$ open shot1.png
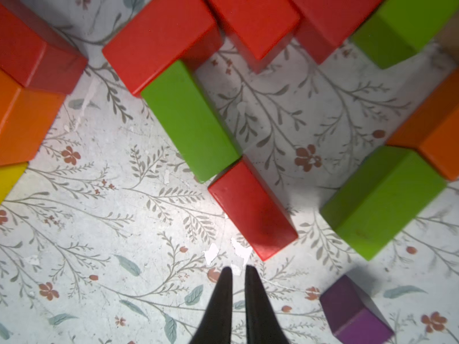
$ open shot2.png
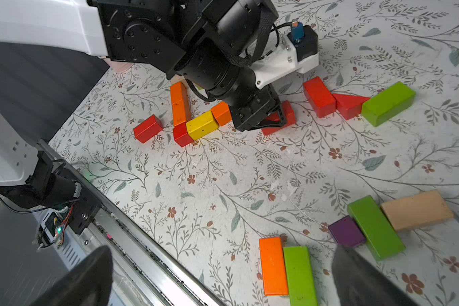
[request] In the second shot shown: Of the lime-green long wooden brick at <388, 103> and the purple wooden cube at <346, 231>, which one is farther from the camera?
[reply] the lime-green long wooden brick
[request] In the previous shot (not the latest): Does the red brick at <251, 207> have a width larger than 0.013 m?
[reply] yep
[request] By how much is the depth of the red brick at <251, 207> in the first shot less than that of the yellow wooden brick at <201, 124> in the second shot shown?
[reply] 0.325 m
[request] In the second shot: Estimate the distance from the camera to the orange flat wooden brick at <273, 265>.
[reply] roughly 0.285 m
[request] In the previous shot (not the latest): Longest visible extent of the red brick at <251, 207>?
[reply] roughly 0.057 m
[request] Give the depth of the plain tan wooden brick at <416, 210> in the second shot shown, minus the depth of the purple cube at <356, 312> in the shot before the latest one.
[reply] 0.130 m
